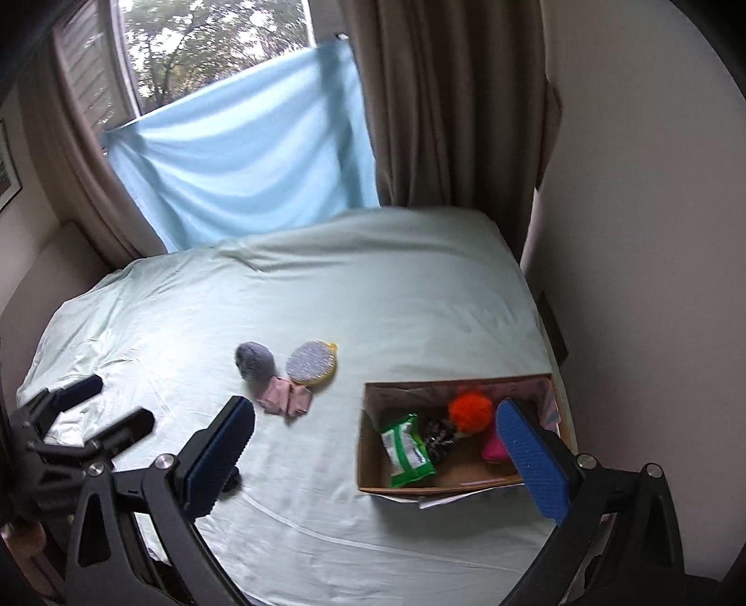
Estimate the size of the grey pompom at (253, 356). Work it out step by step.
Real size ~ 8.0 cm
Edge pixels: (252, 341), (257, 383)
Size in pixels = sqrt((257 - 252)**2 + (383 - 341)**2) = 42 px
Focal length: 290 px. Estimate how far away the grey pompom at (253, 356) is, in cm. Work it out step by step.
Depth = focal length * real size / size in pixels = 290 * 8.0 / 42 = 55.2 cm
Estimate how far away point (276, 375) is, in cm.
53.6
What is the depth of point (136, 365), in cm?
59.3
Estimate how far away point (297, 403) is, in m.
0.486
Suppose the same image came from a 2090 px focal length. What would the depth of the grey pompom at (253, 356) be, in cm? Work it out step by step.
Depth = focal length * real size / size in pixels = 2090 * 8.0 / 42 = 398.1 cm
